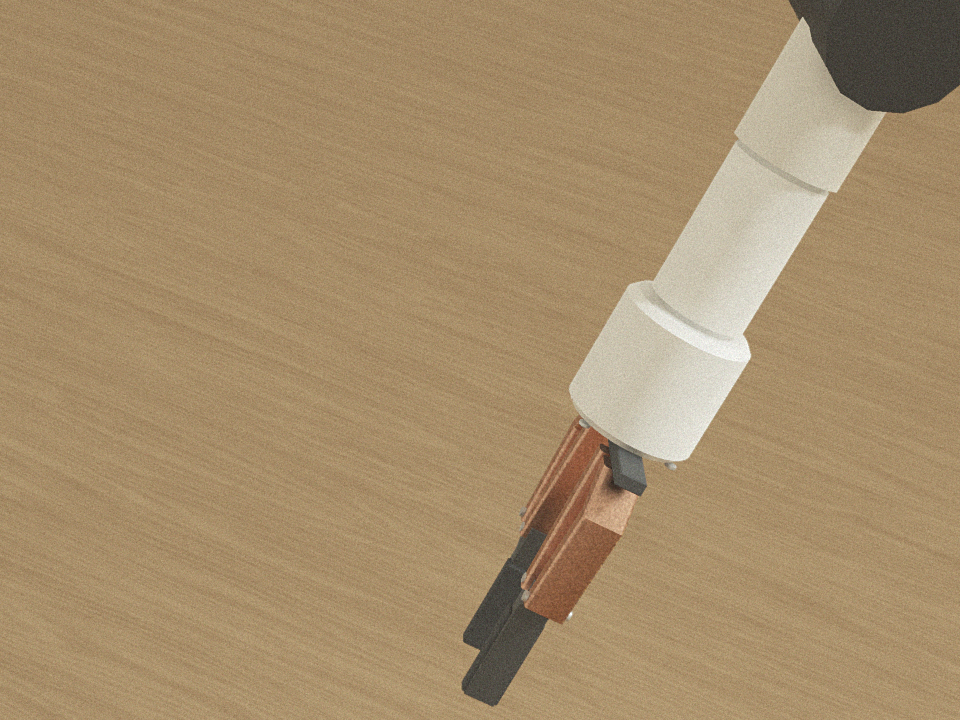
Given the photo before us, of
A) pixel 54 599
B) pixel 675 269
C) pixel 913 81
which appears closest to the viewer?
pixel 913 81

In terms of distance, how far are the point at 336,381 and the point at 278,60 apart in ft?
4.150

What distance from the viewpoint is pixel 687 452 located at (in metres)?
0.752

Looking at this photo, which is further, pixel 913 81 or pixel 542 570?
pixel 542 570

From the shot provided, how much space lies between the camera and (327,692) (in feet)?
8.380

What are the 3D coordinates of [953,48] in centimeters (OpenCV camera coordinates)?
(17.3, -11.4, 67.8)

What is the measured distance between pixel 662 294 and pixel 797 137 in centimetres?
8.3

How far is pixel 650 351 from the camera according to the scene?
2.384ft

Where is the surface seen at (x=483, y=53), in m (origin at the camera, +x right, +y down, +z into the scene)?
(0.008, -0.725, 4.385)

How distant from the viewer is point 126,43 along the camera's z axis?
13.663 ft

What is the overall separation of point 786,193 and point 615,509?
0.459ft

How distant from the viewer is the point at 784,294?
143.15 inches

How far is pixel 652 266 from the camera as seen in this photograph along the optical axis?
11.995 feet

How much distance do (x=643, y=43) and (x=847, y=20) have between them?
396.2 centimetres

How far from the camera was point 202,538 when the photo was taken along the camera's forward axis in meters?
2.788

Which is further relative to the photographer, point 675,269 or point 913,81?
point 675,269

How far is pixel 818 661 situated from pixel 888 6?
7.183 feet

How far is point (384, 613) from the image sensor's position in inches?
106.48

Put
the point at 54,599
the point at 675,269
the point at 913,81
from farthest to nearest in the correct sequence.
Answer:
the point at 54,599 > the point at 675,269 > the point at 913,81

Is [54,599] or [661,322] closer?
[661,322]

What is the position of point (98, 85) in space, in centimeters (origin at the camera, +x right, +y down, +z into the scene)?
(-81.8, -58.9, 397.5)

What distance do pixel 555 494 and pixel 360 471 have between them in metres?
2.195

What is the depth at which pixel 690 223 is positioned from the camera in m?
0.732
